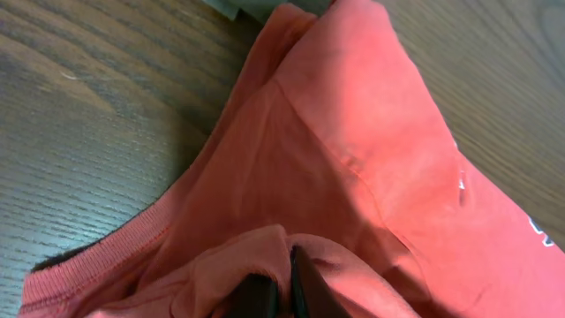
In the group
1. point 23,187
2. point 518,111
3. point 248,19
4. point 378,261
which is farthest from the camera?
point 518,111

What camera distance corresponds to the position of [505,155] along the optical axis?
269 mm

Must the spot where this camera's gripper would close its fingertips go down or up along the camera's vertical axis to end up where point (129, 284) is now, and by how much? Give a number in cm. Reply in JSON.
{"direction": "down", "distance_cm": 3.3}

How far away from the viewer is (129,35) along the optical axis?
6.08 inches

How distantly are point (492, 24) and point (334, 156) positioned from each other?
0.685 feet

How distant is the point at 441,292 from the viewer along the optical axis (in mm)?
234

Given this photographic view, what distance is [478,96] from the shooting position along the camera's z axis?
0.25 metres

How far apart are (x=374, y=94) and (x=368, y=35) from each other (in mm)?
40

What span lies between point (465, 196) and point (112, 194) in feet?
0.85

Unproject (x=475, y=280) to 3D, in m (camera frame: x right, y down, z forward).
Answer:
(0.168, 0.107, 0.251)

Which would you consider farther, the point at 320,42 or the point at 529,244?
the point at 529,244

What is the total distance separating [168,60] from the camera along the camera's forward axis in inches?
6.37

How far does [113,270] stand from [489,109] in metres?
0.32

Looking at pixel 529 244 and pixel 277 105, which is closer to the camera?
pixel 277 105

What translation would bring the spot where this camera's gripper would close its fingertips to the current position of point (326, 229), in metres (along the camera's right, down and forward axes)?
(0.029, 0.013, 0.097)

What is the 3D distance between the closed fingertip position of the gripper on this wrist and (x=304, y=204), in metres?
0.09

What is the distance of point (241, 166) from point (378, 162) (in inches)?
3.83

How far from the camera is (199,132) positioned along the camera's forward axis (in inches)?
6.65

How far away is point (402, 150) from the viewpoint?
20.9cm

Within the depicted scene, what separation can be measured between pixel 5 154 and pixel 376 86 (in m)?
0.21

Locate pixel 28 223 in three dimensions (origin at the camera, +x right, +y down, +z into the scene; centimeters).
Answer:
(-12.7, 3.1, 14.1)

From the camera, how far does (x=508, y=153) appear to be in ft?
0.89

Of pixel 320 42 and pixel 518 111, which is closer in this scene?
pixel 320 42

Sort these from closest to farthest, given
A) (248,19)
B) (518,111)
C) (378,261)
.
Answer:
(248,19)
(378,261)
(518,111)

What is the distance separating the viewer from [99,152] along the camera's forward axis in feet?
0.49

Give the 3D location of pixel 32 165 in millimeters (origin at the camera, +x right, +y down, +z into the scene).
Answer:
(-125, 3, 141)

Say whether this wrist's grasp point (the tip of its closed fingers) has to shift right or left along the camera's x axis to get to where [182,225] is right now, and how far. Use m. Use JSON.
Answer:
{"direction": "left", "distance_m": 0.056}
